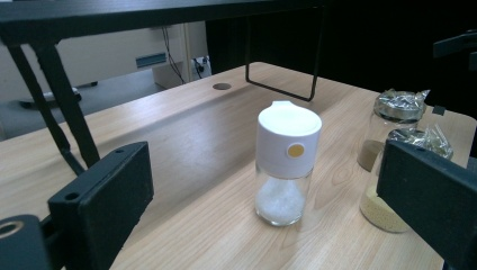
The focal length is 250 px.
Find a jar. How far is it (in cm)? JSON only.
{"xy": [288, 129], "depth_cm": 23.4}
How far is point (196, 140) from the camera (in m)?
0.47
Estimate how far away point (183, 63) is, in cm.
193.8
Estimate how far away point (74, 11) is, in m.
0.21
